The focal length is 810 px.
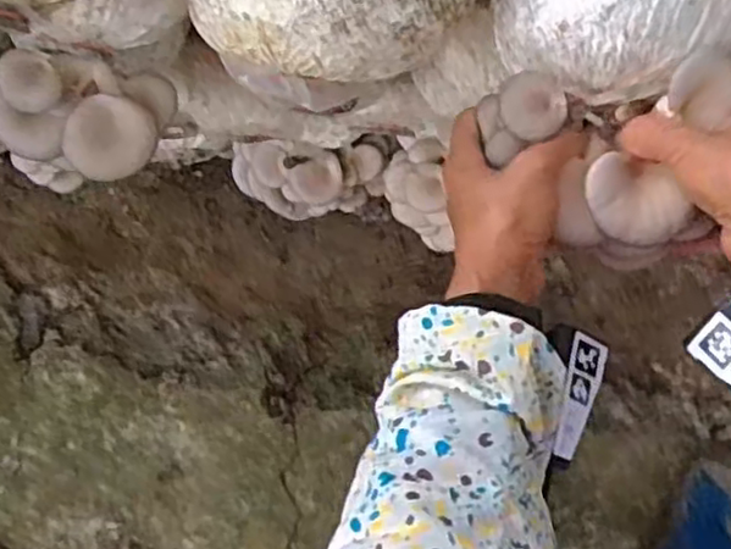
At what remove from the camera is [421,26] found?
41.4 cm

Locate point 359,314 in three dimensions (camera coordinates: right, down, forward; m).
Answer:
(-0.010, 0.062, 1.264)

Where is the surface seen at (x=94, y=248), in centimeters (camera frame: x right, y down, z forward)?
(-42.3, -4.1, 124.1)

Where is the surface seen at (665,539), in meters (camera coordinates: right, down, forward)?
(0.402, 0.356, 1.117)

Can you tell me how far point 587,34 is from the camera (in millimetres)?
404

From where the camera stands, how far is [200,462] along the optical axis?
1134 mm

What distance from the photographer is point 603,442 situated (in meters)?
1.143

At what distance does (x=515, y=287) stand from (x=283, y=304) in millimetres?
879

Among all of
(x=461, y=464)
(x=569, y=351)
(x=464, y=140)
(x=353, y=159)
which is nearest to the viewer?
(x=461, y=464)

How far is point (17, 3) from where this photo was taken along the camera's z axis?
439 millimetres

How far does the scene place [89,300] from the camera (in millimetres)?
1200

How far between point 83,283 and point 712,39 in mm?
1005

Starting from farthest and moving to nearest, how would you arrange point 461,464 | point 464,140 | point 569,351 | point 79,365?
1. point 79,365
2. point 464,140
3. point 569,351
4. point 461,464

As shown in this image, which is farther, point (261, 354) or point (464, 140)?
point (261, 354)

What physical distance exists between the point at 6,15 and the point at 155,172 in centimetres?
81.4

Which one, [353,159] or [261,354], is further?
[261,354]

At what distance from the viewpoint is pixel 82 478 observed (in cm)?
111.7

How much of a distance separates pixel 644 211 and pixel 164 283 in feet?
3.120

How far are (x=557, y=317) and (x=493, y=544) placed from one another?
1030 millimetres

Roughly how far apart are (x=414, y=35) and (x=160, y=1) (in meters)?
0.228

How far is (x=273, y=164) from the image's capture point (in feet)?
3.254

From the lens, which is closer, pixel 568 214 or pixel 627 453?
pixel 568 214

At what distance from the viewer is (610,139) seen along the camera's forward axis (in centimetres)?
44.3
